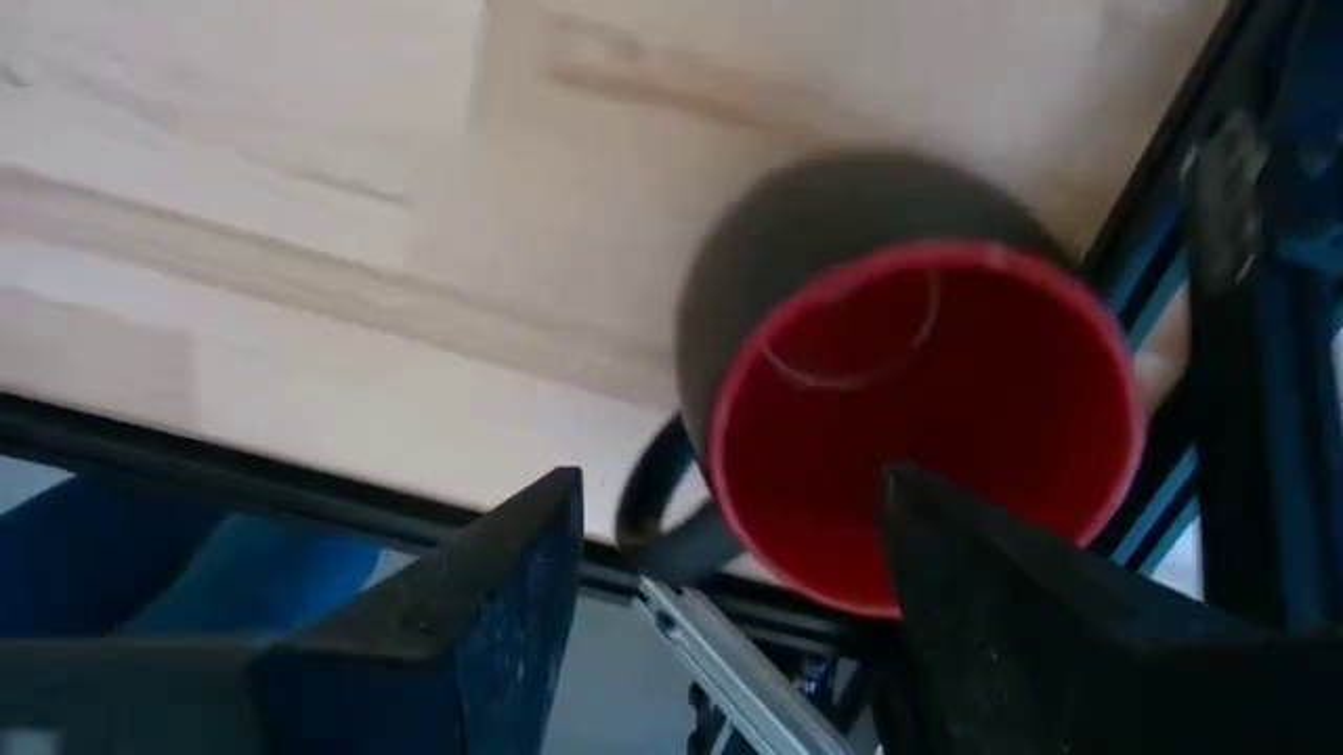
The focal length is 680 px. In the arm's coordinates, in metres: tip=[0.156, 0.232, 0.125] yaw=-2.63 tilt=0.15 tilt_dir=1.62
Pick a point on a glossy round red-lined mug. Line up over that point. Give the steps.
Glossy round red-lined mug: at (922, 420)
Spot straight below the gripper: (731, 243)
Gap right in the image: about 0.067 m
Gap up in the image: about -0.056 m
Image right, in the arm's axes = (cos(yaw), sin(yaw)) = (cos(-2.63), sin(-2.63)) = (-0.872, -0.490)
Image up, in the arm's axes = (-sin(yaw), cos(yaw)) = (0.490, -0.872)
Move = gap right * image right + gap up * image up = 0.067 * (-0.872, -0.490) + (-0.056) * (0.490, -0.872) = (-0.086, 0.016) m
Goal = tip + move = (0.156, 0.232) + (-0.086, 0.016) = (0.070, 0.248) m
Distance to move = sqrt((-0.086)^2 + 0.016^2) = 0.087 m
Lined up before moving (within 0.02 m)? 0.087 >= 0.02, so no
